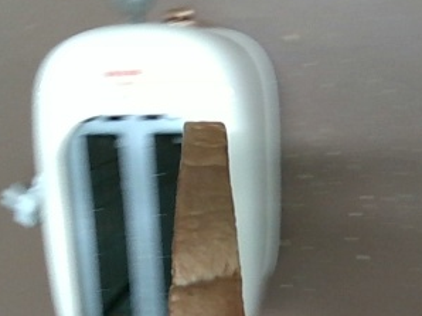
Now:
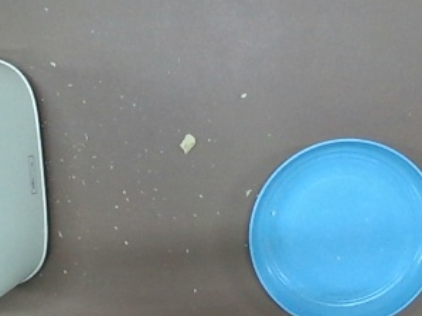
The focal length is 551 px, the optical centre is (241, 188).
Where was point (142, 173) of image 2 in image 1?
[390, 175]
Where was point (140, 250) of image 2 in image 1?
[379, 266]
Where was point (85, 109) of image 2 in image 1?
[326, 95]
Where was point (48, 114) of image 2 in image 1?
[281, 99]
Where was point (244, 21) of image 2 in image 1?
out of view
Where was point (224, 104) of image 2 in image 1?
out of view
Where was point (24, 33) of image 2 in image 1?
out of view
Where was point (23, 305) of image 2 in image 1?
out of view
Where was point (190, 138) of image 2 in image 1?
out of view
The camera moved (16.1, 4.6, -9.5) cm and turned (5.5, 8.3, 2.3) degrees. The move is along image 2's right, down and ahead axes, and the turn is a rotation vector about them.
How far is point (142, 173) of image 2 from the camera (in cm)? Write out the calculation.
In image 1: (390, 175)
Lens distortion: small
With the camera's turn undone = (390, 175) rotated by (-5.5, -8.3, -2.3) degrees = (308, 223)
Disparity in x = 308 - 142 = 166 px
Pixels from centre = 308 - 241 = 67 px
Depth = (focal length * move right - pixels from centre * move ahead) / disparity = (551 * 16.1 - 67 * (-9.5)) / 166 = (8871.1 - (-636.5)) / 166 = 9507.6 / 166 = 57.3 cm
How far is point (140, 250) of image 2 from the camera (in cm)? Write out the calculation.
In image 1: (379, 266)
Lens distortion: small
With the camera's turn undone = (379, 266) rotated by (-5.5, -8.3, -2.3) degrees = (302, 314)
Disparity in x = 302 - 140 = 162 px
Pixels from centre = 302 - 241 = 61 px
Depth = (focal length * move right - pixels from centre * move ahead) / disparity = (551 * 16.1 - 61 * (-9.5)) / 162 = (8871.1 - (-579.5)) / 162 = 9450.6 / 162 = 58.3 cm
